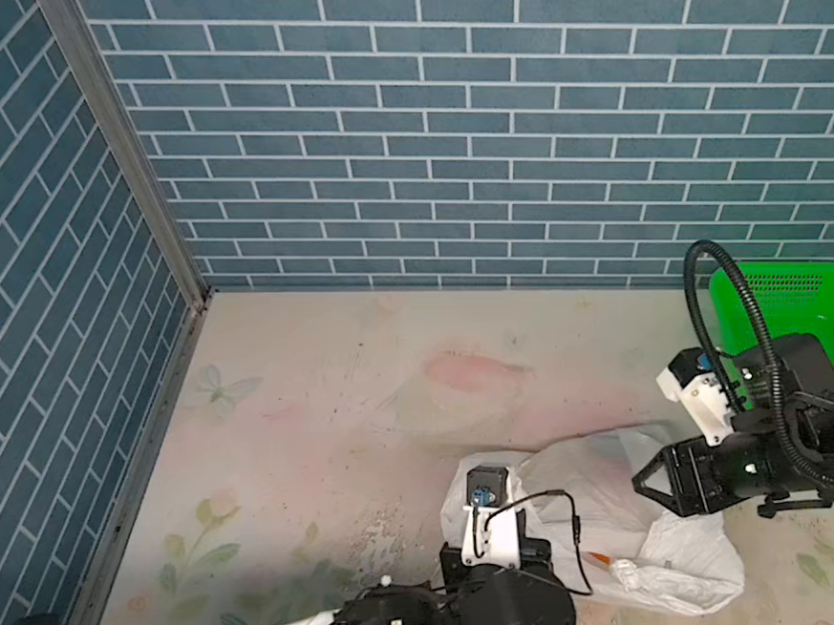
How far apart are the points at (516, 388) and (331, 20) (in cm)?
58.2
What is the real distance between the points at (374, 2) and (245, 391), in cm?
59.6
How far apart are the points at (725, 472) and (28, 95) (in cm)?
90.3
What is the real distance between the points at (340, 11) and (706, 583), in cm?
81.8
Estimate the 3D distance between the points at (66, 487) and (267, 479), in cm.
24.8
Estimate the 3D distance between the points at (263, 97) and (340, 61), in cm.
13.0
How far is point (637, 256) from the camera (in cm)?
122.5
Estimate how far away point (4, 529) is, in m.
0.79
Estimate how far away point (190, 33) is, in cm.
92.5
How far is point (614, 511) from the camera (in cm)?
85.6
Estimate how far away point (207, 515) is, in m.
0.97
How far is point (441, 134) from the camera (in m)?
1.04
